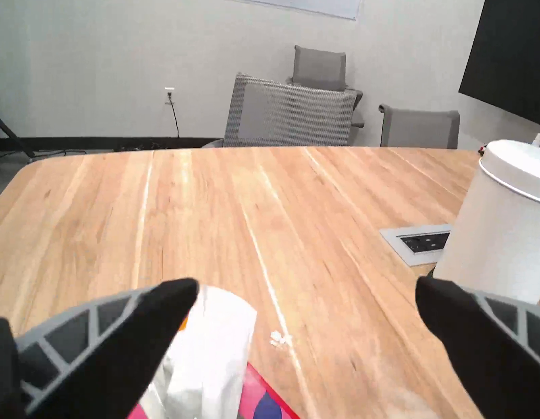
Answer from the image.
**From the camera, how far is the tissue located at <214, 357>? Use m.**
Close to 0.23 metres.

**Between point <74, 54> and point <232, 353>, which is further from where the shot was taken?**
The more distant is point <74, 54>.

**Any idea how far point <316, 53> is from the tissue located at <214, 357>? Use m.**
Roughly 2.70 metres in a straight line.

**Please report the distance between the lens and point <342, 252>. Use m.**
0.61 metres.

